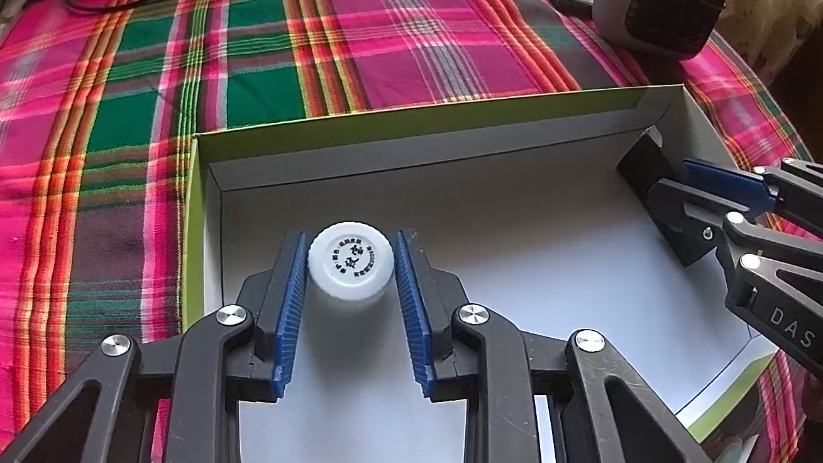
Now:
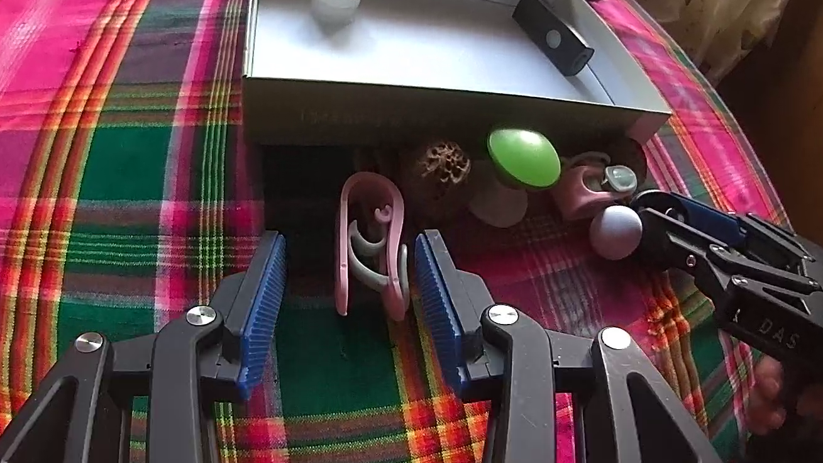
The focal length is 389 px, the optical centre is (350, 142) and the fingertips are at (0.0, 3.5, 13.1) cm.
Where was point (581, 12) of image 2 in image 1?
[703, 137]
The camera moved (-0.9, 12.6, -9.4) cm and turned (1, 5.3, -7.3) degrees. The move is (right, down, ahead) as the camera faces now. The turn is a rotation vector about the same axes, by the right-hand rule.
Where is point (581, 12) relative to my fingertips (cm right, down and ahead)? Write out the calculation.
In image 1: (703, 137)
Lens distortion: too large to triangulate
Estimated depth ≈ 25.1 cm
Right of the camera ≈ 18.0 cm
Down from the camera ≈ -10.1 cm
Offset = (right, down, depth) − fingertips = (18.0, -10.1, 25.1) − (0.0, 3.5, 13.1) = (18.0, -13.6, 12.0) cm
Is that point where the fingertips would close? no
